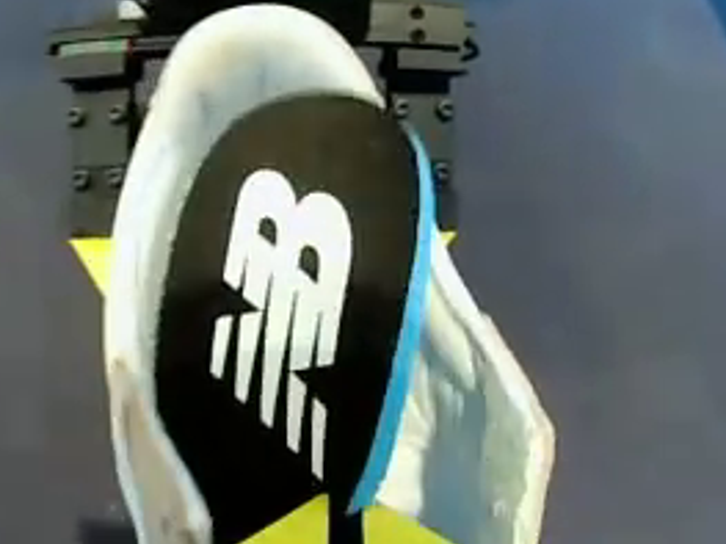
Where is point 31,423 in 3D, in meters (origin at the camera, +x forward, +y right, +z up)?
(0.187, -0.123, -0.056)

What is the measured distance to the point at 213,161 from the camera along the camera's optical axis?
12.5 centimetres

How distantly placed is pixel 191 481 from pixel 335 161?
72 mm

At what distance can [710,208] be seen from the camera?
28.0 cm

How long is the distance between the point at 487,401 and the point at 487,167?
6.31 inches

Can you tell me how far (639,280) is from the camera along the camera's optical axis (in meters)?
0.25

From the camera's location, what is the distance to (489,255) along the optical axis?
244mm

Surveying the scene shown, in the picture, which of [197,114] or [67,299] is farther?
[67,299]

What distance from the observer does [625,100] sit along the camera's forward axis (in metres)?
0.29

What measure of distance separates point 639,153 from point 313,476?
0.26 metres

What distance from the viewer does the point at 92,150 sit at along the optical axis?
16.7 centimetres

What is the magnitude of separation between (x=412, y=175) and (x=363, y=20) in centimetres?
7.5

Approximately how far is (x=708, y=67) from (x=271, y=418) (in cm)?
36.7

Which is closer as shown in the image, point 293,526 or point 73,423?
point 293,526

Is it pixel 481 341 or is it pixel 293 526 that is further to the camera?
pixel 481 341

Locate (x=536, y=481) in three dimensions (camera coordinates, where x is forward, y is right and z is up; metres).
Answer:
(0.111, 0.036, -0.043)

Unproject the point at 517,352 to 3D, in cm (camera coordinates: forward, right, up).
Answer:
(23.1, 6.3, -3.2)

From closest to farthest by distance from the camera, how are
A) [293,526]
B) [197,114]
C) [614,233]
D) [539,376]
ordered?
[293,526]
[197,114]
[539,376]
[614,233]

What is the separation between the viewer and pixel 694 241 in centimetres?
26.9

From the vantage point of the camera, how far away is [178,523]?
0.361ft

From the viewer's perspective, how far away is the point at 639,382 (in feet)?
0.77

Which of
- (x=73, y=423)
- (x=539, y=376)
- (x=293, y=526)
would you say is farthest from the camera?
(x=539, y=376)

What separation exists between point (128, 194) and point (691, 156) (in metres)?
0.30
